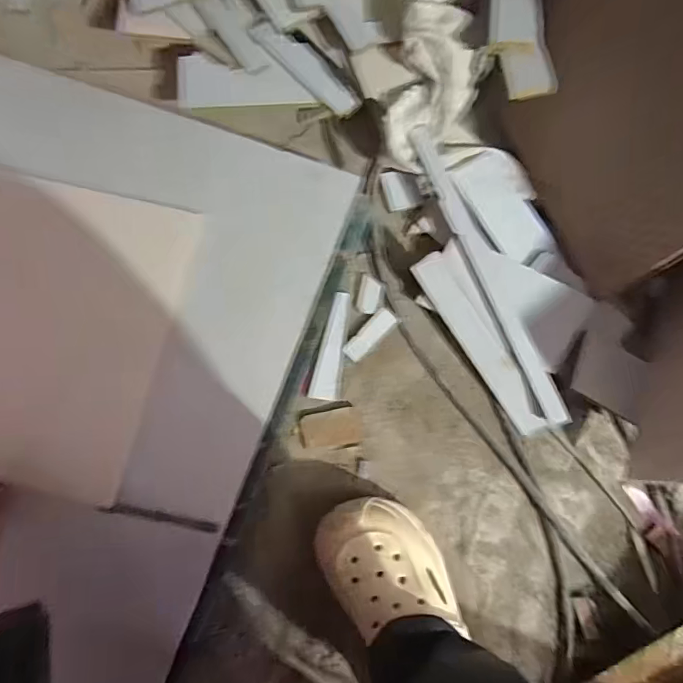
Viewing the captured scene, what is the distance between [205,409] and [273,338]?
126mm

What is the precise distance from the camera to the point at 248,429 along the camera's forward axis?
0.62m

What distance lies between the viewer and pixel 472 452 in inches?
23.56

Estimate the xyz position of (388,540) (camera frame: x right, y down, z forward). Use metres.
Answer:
(0.051, 0.212, 0.512)

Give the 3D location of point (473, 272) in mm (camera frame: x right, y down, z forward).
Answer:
(159, -83, 585)

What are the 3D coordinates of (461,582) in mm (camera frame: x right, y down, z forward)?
(140, 282, 561)

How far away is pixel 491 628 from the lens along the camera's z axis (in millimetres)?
548

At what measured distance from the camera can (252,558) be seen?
550mm

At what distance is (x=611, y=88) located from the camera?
60.3cm

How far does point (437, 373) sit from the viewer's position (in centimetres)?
60.9

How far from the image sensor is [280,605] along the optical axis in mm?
578

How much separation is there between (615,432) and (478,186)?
13.77 inches

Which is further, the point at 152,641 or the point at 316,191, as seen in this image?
the point at 316,191

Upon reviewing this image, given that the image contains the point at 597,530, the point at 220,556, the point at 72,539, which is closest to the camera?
the point at 72,539

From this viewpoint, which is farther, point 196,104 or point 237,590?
point 196,104

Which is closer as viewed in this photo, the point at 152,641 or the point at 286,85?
the point at 152,641

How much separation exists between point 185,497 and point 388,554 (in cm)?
24.6

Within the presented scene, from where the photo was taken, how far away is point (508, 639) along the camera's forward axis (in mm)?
549

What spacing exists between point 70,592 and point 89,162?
46.5 cm

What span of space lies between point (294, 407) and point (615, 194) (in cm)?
49.4

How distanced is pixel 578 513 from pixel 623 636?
19.0cm

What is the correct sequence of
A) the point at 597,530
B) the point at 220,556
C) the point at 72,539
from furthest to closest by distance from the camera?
1. the point at 597,530
2. the point at 220,556
3. the point at 72,539

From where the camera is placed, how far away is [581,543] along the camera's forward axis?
1.911 ft
